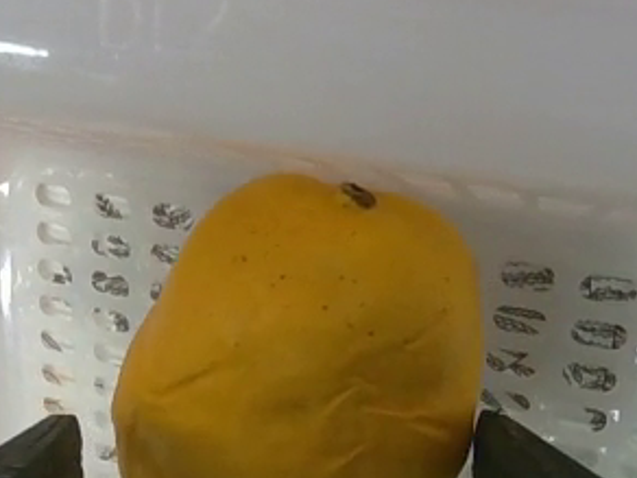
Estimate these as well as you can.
Question: Find the distance between pixel (245, 60) and pixel (286, 326). Report lengths in inches.
Answer: 2.2

Question: Is pixel (134, 234) nearer to the camera than pixel (245, 60), or the other way round?
Answer: pixel (245, 60)

Question: I'm wondering how far pixel (622, 258) is from pixel (134, 234). Report lengths in inches.
Answer: 4.2

